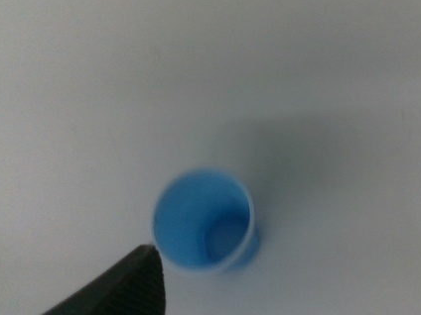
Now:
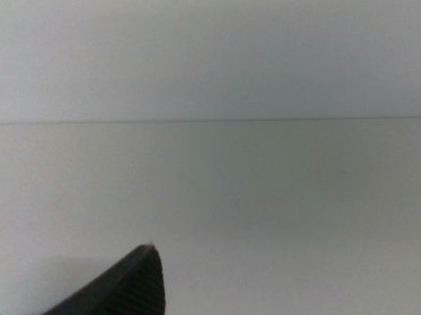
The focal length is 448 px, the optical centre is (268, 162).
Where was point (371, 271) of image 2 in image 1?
[316, 108]
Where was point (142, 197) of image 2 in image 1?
[54, 58]
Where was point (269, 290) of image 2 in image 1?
[207, 144]
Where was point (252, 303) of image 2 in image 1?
[190, 160]
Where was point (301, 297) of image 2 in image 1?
[241, 146]
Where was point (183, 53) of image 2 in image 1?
out of view
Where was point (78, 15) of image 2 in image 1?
out of view
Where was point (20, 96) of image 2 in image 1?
out of view
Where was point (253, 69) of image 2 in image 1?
out of view
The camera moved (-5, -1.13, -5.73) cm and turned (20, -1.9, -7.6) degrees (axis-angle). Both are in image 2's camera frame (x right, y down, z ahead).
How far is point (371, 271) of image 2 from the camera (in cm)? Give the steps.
Match in image 1: (316, 108)
Lens distortion: small
Corrected for the turn = (316, 108) rotated by (-20, 1.9, 7.6) degrees = (329, 274)
Shift in x = 329 - 371 = -42 px
Pixels from centre = 329 - 268 = 61 px
Depth = (focal length × move right - pixels from centre × move ahead) / shift = (448 × (-5) - 61 × (-5.73)) / (-42) = (-2240 - (-349.53)) / (-42) = -1890.47 / (-42) = 45.0 cm
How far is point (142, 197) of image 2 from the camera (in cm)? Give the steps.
Match in image 1: (54, 58)
Lens distortion: small
Corrected for the turn = (54, 58) rotated by (-20, 1.9, 7.6) degrees = (83, 191)
Shift in x = 83 - 142 = -59 px
Pixels from centre = 83 - 268 = -185 px
Depth = (focal length × move right - pixels from centre × move ahead) / shift = (448 × (-5) - (-185) × (-5.73)) / (-59) = (-2240 - 1060.05) / (-59) = -3300.05 / (-59) = 55.9 cm
